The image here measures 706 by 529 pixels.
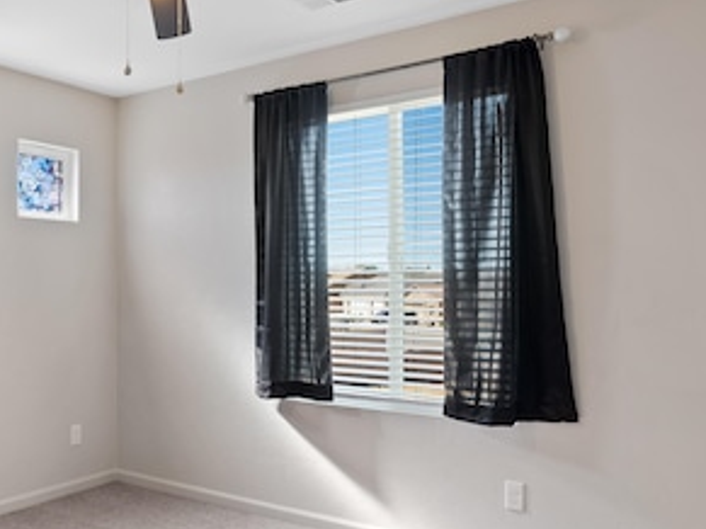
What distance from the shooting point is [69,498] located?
4.27m

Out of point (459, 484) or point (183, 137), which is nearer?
point (459, 484)

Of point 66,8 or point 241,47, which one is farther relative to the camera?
point 241,47

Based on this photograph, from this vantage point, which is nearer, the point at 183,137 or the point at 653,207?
the point at 653,207

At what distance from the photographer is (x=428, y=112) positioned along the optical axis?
12.5 feet

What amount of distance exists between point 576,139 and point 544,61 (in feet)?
1.23

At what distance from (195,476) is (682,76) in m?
3.23

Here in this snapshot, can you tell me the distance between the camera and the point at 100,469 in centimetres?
463

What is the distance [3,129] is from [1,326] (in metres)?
1.14

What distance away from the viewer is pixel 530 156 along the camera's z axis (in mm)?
3446

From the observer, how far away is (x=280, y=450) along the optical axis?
4.14 metres

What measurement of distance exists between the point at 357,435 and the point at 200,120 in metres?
2.08

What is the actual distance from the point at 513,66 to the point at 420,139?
1.79 ft

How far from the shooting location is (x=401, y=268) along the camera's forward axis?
3856 millimetres

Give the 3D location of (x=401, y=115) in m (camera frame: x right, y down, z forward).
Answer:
(0.22, -0.74, 3.88)

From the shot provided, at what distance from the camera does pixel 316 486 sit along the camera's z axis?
402 cm

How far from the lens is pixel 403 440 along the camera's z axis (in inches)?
149

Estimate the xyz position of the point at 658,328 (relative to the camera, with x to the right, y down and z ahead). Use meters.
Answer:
(1.18, 0.26, 3.29)

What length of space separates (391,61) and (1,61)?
215 centimetres

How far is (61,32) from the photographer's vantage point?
353 cm

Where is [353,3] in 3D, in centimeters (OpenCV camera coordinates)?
(-2, -118, 348)
